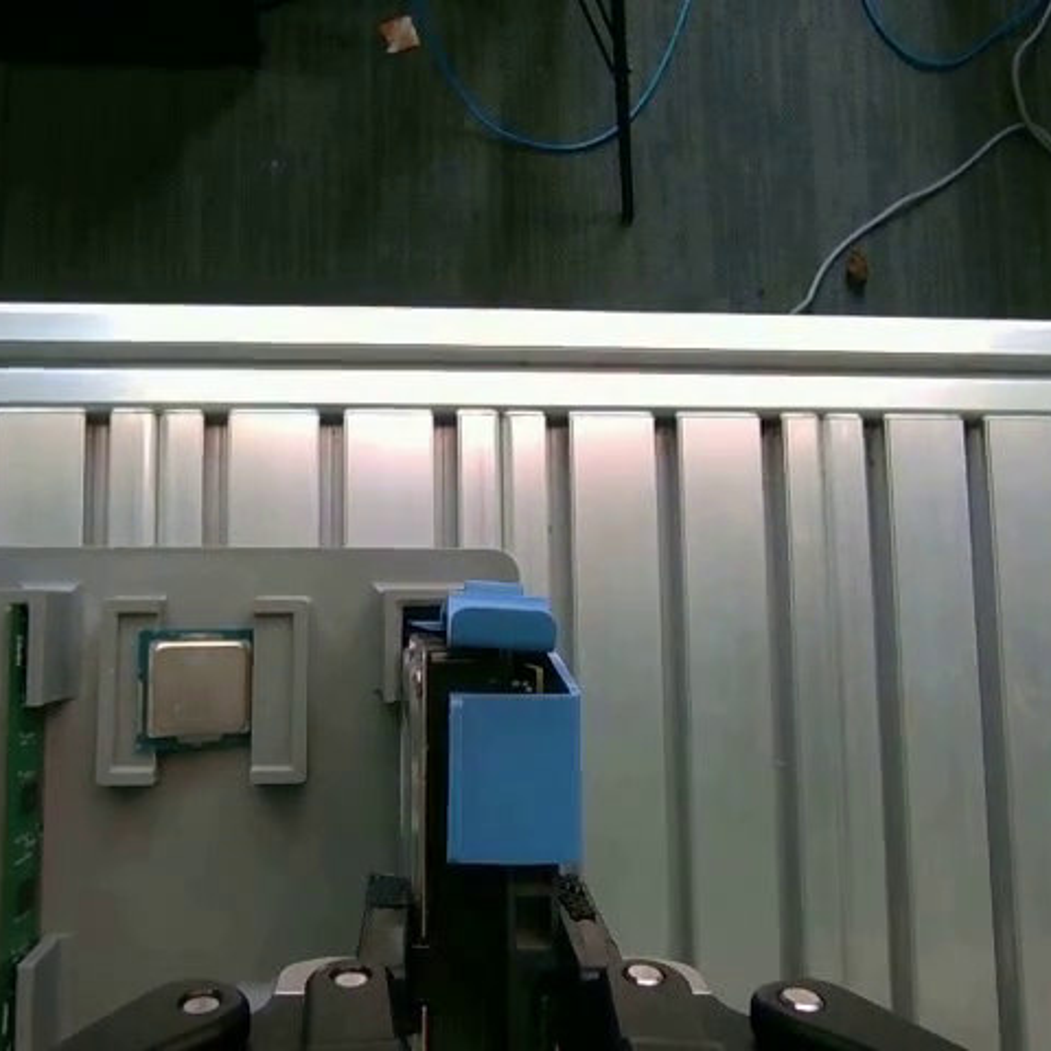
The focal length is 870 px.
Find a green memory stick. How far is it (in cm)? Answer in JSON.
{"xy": [16, 811], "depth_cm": 25.5}
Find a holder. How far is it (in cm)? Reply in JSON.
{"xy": [318, 876], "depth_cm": 27.9}
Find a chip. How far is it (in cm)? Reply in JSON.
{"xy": [195, 693], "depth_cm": 27.1}
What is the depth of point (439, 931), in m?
0.13
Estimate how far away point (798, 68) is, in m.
1.23
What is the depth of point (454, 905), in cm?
12.8
